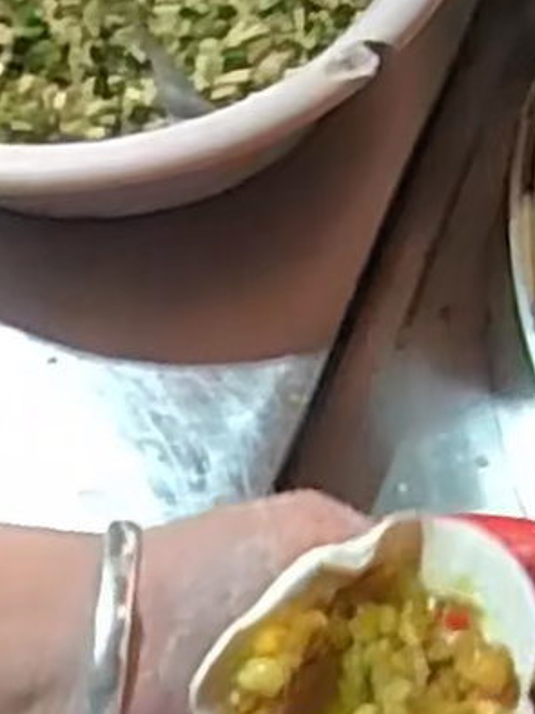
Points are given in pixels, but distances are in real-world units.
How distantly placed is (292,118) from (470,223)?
0.688 ft

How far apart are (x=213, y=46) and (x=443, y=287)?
182 millimetres

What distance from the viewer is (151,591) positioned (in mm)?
327

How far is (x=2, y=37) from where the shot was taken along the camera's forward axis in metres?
0.548

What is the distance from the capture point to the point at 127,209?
0.598 metres

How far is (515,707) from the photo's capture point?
0.348 m

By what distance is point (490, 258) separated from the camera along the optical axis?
2.178 feet

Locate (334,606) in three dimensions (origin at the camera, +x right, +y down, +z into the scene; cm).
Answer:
(1.8, 6.6, 34.5)

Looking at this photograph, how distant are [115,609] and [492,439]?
0.354m

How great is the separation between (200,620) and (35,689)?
0.043m

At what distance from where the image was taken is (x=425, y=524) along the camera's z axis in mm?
349

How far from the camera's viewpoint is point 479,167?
68.1 centimetres

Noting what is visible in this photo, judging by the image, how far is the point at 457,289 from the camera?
2.166 feet

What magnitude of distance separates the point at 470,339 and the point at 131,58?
0.725ft

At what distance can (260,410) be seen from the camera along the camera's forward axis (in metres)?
0.571

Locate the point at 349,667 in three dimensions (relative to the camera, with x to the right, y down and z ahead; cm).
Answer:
(2.2, 8.2, 34.4)

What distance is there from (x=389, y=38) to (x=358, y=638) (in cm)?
24.8

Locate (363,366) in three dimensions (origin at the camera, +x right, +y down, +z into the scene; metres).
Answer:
(0.049, 0.005, 0.656)
